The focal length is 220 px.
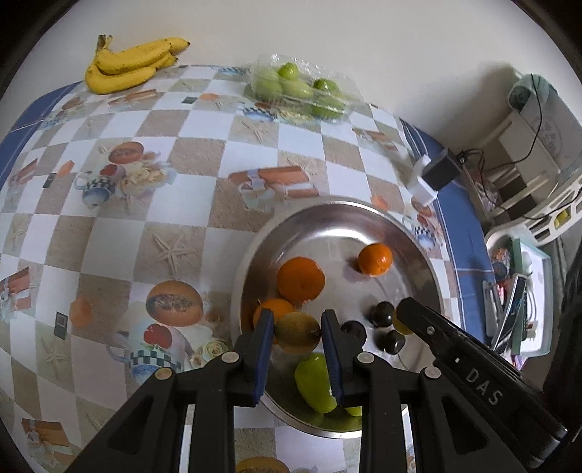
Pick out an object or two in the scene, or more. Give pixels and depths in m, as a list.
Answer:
- steel bowl (327, 215): 0.225 m
- small yellow-brown fruit (297, 331): 0.114 m

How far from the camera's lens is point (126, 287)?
158 millimetres

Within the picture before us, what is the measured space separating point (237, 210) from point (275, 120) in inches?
6.69

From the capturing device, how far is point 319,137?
0.299 metres

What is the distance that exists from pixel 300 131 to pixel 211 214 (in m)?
0.186

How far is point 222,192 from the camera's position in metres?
0.219

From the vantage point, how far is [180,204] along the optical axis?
201 millimetres

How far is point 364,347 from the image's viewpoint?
0.689ft

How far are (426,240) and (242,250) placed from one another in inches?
10.40

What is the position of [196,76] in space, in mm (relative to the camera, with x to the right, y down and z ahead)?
(-182, -333, 284)

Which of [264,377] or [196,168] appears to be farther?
[196,168]

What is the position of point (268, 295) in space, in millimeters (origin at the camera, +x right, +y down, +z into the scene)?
(-23, 35, 193)

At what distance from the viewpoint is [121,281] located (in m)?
0.158

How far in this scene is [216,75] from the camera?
299 mm

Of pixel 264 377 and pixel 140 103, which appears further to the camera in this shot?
pixel 140 103

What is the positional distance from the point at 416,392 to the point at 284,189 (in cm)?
22.9

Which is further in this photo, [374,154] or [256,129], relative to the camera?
[374,154]

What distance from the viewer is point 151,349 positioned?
148 mm
